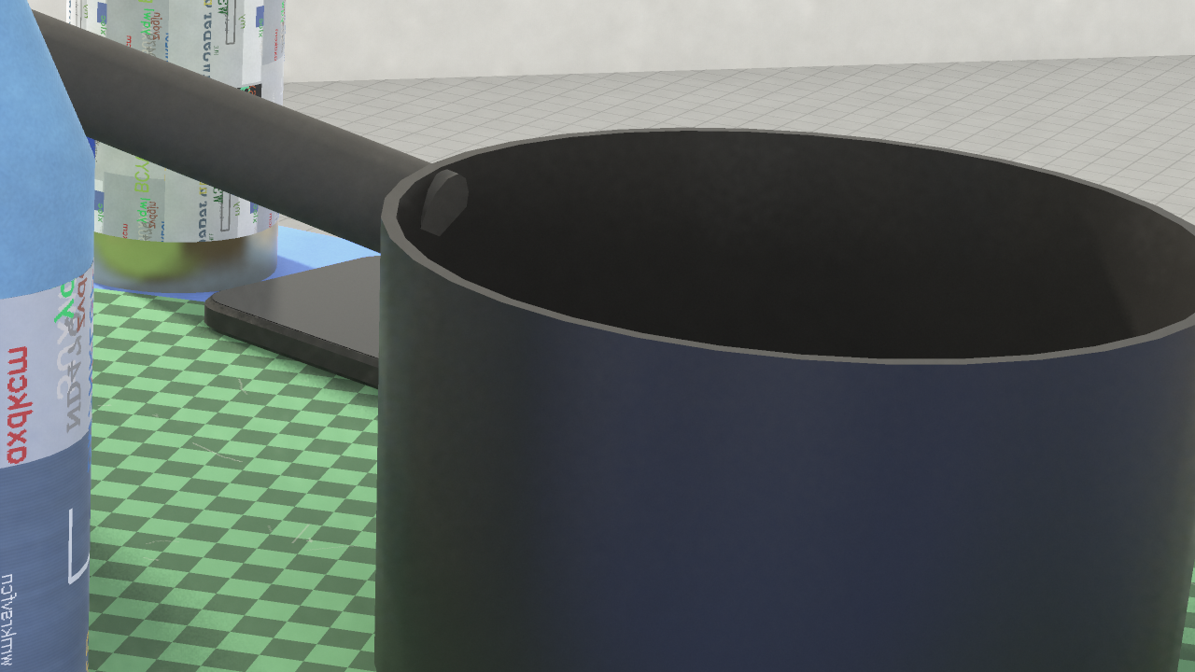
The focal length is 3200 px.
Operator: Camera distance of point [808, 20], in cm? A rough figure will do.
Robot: roughly 446 cm
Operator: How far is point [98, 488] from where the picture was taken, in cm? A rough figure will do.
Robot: roughly 74 cm
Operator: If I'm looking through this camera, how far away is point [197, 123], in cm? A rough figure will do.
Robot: roughly 68 cm
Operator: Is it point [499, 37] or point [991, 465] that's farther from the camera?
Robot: point [499, 37]
